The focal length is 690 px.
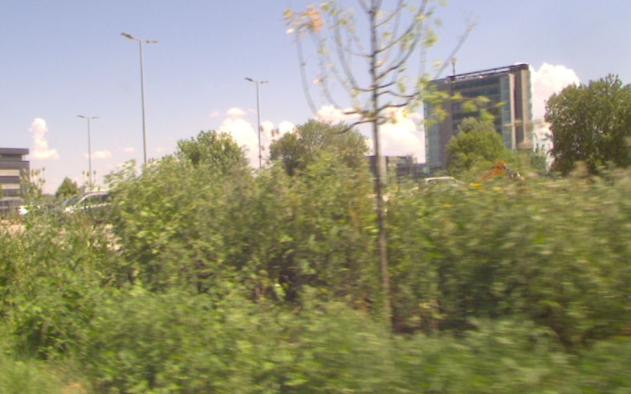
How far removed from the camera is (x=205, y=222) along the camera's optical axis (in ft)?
23.6

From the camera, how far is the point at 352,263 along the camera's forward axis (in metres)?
7.51

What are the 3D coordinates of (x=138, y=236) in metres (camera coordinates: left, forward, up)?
(1.74, 6.75, -0.38)

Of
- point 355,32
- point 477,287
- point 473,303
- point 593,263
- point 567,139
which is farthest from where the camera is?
point 567,139

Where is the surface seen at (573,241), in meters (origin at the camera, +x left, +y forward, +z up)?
(-1.78, 4.90, -0.30)

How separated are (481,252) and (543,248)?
1.57 feet

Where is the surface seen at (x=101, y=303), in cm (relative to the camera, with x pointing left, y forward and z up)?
(190, 604, -91)

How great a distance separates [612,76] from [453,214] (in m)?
42.1

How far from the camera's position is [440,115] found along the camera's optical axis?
7324mm

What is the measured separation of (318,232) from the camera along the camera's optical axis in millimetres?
7852

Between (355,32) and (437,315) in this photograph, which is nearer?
(437,315)

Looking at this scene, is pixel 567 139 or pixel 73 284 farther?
pixel 567 139

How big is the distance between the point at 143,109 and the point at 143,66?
2.49m

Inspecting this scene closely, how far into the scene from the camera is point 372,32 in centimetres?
650

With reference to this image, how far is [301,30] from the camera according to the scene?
6.09 m

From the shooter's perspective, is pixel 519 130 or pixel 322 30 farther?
pixel 322 30

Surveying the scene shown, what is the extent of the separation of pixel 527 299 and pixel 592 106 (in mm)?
43808

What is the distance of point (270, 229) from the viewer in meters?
7.29

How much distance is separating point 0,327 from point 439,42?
5.13m

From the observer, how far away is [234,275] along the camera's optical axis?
6970mm

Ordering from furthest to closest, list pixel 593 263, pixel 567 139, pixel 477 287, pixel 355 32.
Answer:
pixel 567 139
pixel 355 32
pixel 477 287
pixel 593 263

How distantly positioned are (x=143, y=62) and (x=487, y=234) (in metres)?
36.4

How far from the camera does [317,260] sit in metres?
7.29
